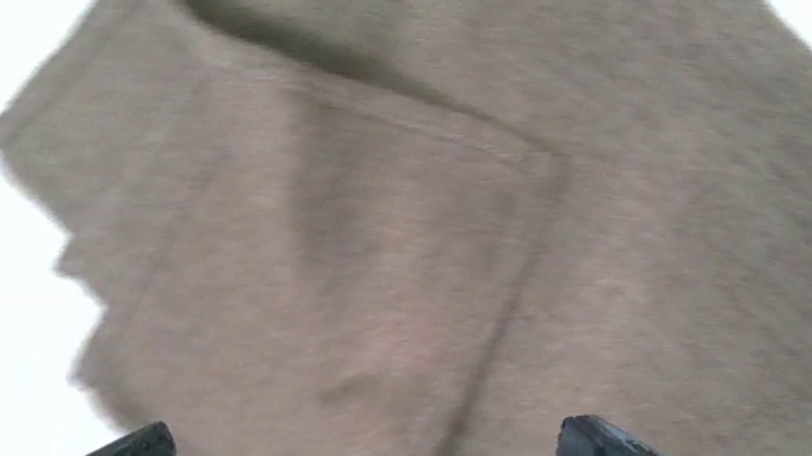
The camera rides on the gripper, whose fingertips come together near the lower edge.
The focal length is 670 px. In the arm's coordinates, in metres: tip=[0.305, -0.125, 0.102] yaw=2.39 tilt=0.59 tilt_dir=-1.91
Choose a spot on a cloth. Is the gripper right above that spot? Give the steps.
Cloth: pixel (475, 191)
Where the gripper would land: (455, 320)
Offset right in the image ≈ 0.006 m
Offset up in the image ≈ 0.044 m
Image right, in the arm's axes = (cos(yaw), sin(yaw)) = (cos(2.39), sin(2.39)) = (-0.731, 0.683)
Image up, in the arm's axes = (-sin(yaw), cos(yaw)) = (-0.683, -0.731)
Move = offset right × image right + offset up × image up = 0.006 × (-0.731, 0.683) + 0.044 × (-0.683, -0.731) = (-0.034, -0.028) m
New position = tip + move = (0.305, -0.125) + (-0.034, -0.028) = (0.271, -0.153) m
Distance to move = √((-0.034)² + (-0.028)²) = 0.044 m
Lined up (within 0.02 m)? 0.044 ≥ 0.02, so no
